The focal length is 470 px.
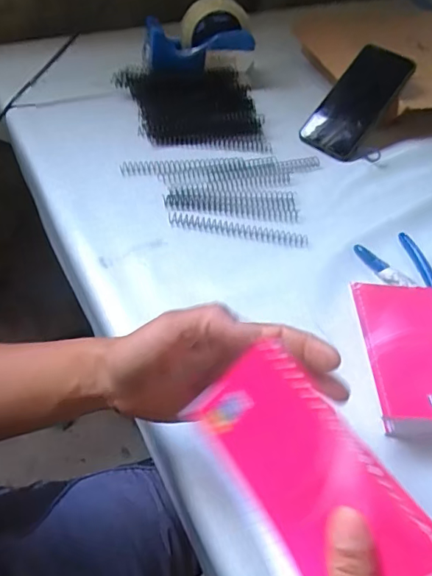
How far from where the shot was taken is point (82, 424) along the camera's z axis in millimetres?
1155

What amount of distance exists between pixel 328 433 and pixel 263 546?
0.267 ft

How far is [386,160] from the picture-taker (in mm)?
631

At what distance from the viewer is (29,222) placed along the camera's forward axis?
3.289 ft

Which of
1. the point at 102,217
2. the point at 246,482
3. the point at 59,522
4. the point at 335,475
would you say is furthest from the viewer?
the point at 102,217

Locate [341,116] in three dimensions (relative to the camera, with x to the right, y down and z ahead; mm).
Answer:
(172, -235, 638)

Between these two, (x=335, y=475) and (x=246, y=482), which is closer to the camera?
(x=335, y=475)

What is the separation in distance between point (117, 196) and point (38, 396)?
0.959 feet

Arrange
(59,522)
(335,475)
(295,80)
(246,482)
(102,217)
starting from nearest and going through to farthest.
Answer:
(335,475)
(246,482)
(59,522)
(102,217)
(295,80)

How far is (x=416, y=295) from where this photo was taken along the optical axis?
1.454 ft

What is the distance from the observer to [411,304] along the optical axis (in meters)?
0.432

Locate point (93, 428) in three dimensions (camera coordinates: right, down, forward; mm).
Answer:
(-296, 338, 1149)

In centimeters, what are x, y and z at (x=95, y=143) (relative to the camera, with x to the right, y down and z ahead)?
(-15.3, -18.3, 58.9)

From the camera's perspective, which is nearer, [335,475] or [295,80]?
[335,475]

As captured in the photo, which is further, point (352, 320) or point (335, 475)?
point (352, 320)

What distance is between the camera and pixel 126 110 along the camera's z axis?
63.0 centimetres

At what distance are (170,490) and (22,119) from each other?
1.597 ft

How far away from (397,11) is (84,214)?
0.645 m

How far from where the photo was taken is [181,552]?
1.573 ft

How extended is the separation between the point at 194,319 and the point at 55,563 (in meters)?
0.301

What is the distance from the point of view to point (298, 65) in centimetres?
75.1

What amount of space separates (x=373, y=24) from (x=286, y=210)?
430mm

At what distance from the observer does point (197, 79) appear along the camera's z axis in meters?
0.634
